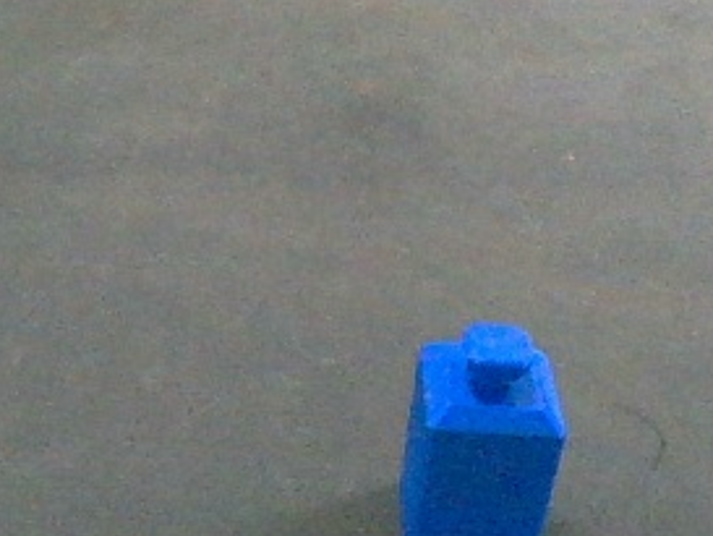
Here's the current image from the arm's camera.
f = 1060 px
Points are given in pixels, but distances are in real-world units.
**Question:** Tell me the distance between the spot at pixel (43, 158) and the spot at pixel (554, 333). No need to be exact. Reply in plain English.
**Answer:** About 34 centimetres apart.

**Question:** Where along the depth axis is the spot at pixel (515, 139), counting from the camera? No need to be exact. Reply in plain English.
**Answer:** That's 73 centimetres.

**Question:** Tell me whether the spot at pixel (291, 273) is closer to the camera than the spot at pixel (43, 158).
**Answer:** Yes

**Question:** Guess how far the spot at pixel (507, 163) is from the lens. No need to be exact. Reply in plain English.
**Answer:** 70 centimetres from the camera.

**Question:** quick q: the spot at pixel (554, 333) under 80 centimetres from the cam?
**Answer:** Yes

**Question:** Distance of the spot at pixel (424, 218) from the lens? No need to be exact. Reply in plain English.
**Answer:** About 62 centimetres.

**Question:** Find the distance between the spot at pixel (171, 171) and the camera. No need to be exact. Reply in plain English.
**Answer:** 65 centimetres from the camera.

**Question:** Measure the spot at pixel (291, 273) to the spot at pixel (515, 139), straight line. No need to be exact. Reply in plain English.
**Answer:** About 24 centimetres.

